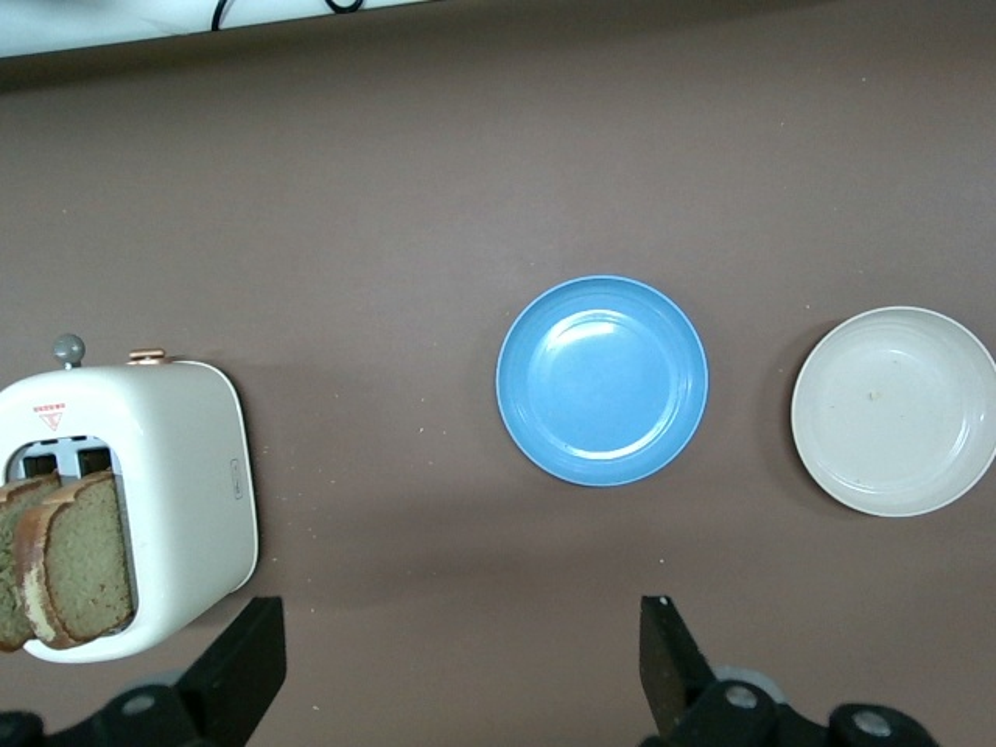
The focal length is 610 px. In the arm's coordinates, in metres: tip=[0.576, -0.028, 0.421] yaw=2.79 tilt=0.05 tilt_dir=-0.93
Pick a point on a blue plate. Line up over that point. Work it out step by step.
Blue plate: pixel (603, 372)
Spot straight below the gripper: (512, 420)
Error right in the image ≈ 0.088 m
Error up in the image ≈ 0.042 m
Image right, in the arm's axes = (cos(yaw), sin(yaw)) = (cos(2.79), sin(2.79)) = (-0.939, 0.344)
Image up, in the arm's axes = (-sin(yaw), cos(yaw)) = (-0.344, -0.939)
Move = error right × image right + error up × image up = 0.088 × (-0.939, 0.344) + 0.042 × (-0.344, -0.939) = (-0.097, -0.009) m
New position = tip + move = (0.576, -0.028) + (-0.097, -0.009) = (0.479, -0.037) m
Length of the move = √((-0.097)² + (-0.009)²) = 0.097 m
Lined up before the move (within 0.02 m)? 0.097 ≥ 0.02, so no
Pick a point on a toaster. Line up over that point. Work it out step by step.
Toaster: pixel (157, 419)
Spot straight below the gripper: (512, 420)
Error right in the image ≈ -0.268 m
Error up in the image ≈ 0.021 m
Image right, in the arm's axes = (cos(yaw), sin(yaw)) = (cos(2.79), sin(2.79)) = (-0.939, 0.344)
Image up, in the arm's axes = (-sin(yaw), cos(yaw)) = (-0.344, -0.939)
Move = error right × image right + error up × image up = -0.268 × (-0.939, 0.344) + 0.021 × (-0.344, -0.939) = (0.244, -0.112) m
New position = tip + move = (0.576, -0.028) + (0.244, -0.112) = (0.820, -0.140) m
Length of the move = √(0.244² + (-0.112)²) = 0.268 m
Lined up before the move (within 0.02 m)? 0.268 ≥ 0.02, so no
